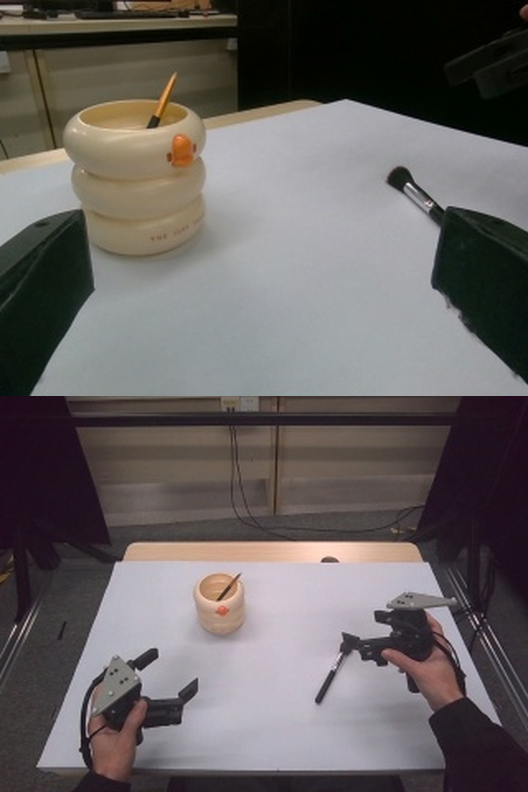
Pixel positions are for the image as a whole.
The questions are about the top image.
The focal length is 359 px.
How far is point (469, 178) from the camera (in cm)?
40.8
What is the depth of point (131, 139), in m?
0.229
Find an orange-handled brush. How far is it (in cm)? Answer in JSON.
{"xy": [162, 99], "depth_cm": 29.0}
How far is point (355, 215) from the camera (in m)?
0.336
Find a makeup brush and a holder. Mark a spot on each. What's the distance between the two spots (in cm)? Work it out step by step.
Makeup brush: pixel (413, 193), depth: about 35.8 cm
Holder: pixel (134, 175), depth: about 23.7 cm
Offset across the image: about 24.9 cm
Depth offset = 35.8 - 23.7 = 12.1 cm
Straight-line distance = sqrt(offset across the image^2 + depth offset^2) = sqrt(24.9^2 + 12.1^2) = 27.7 cm
